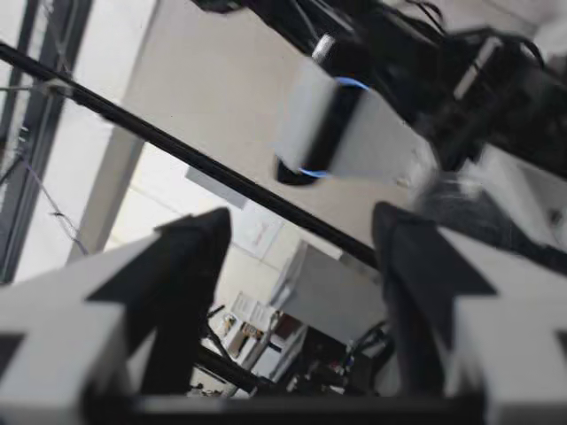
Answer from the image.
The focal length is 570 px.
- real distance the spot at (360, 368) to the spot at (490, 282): 88.1 cm
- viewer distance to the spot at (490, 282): 7.4 cm
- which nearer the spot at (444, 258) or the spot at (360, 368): the spot at (444, 258)
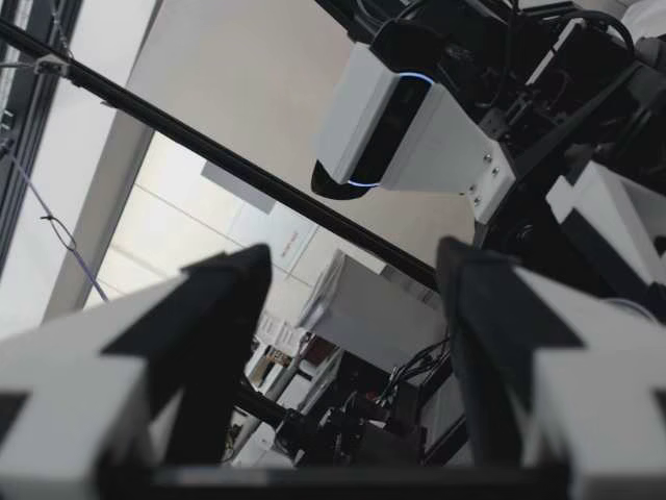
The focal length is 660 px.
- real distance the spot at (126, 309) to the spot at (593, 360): 5.5 cm
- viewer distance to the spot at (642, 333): 7.4 cm
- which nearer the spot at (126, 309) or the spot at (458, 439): the spot at (126, 309)
